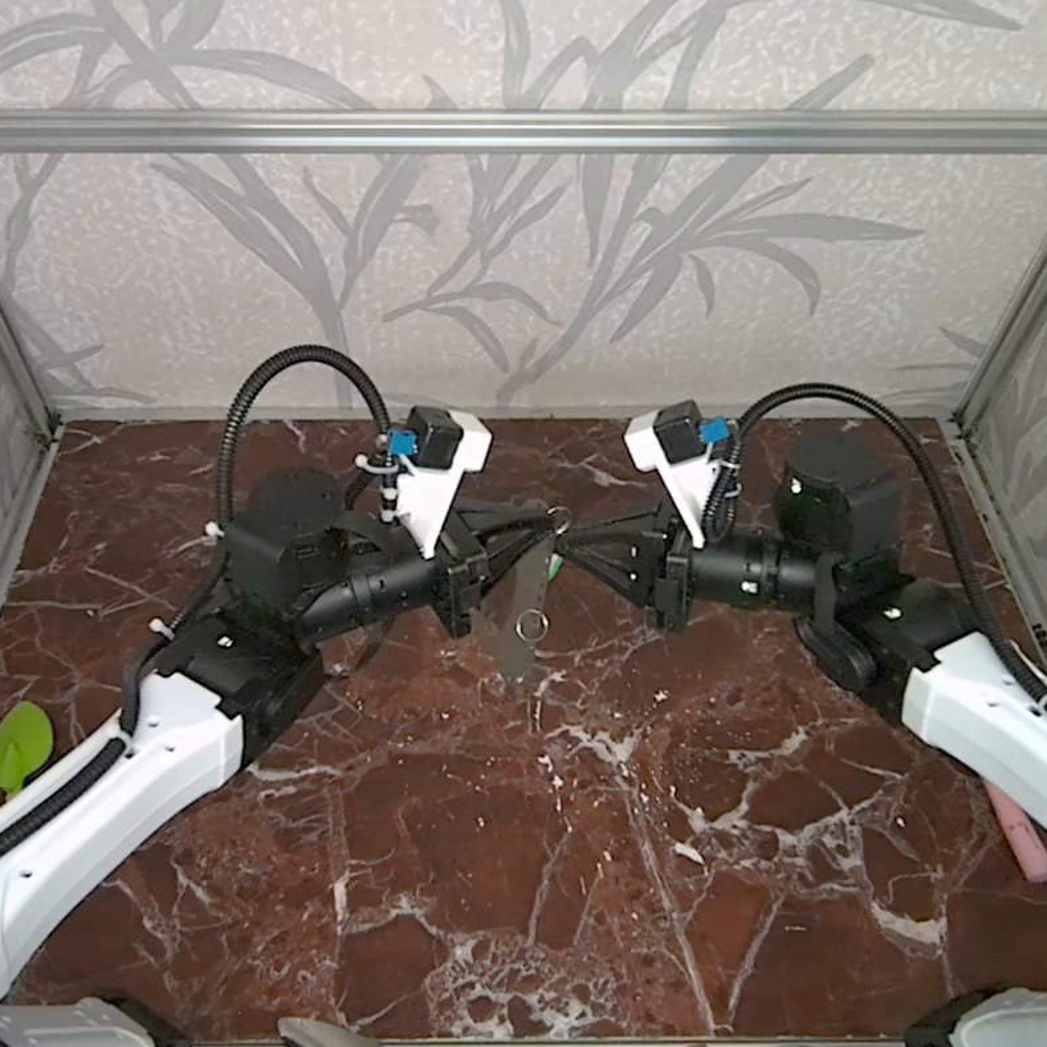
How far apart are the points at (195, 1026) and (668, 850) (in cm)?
43.2
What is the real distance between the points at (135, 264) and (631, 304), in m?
0.577
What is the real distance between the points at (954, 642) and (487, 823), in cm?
48.0
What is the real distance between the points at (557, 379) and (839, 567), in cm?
68.4
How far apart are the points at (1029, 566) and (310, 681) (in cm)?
94.5
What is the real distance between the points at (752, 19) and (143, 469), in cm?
82.5
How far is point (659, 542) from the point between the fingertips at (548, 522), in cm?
8.2
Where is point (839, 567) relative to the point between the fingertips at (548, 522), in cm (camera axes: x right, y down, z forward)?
17.2, 2.6, -9.6
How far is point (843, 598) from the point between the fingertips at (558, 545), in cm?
20.1
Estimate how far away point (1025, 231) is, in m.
1.087
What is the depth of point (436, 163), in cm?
101.4
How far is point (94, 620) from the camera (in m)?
1.046
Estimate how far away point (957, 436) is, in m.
1.261
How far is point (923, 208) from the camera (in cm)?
106.7
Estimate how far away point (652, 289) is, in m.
1.147
